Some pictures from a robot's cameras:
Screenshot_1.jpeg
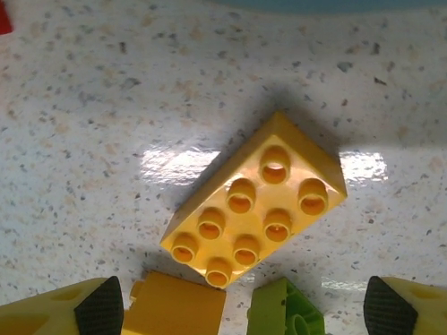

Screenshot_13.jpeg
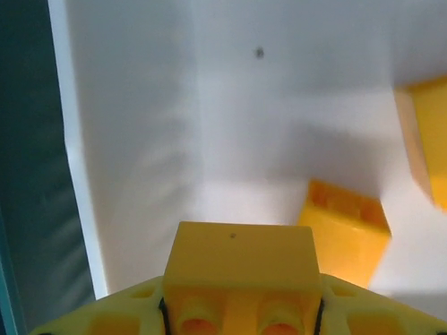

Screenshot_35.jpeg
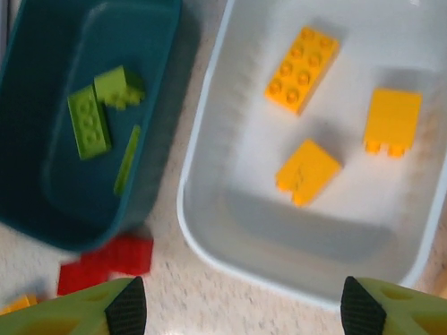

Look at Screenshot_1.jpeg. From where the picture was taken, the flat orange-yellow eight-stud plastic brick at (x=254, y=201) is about 4.4 inches away.
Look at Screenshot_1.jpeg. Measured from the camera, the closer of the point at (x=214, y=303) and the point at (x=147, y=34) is the point at (x=147, y=34).
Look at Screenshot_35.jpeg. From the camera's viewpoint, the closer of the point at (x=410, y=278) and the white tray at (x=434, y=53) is the point at (x=410, y=278).
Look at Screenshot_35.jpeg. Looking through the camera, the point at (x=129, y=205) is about 10.7 inches away.
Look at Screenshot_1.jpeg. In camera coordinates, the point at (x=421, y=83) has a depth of 4.1 inches.
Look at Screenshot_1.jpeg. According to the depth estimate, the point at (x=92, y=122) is 5.2 inches from the camera.
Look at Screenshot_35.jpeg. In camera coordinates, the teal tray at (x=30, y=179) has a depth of 14.2 inches.
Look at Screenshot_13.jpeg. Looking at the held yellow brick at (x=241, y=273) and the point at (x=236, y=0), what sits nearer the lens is the held yellow brick at (x=241, y=273).
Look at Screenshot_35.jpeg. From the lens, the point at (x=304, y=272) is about 10.4 inches away.
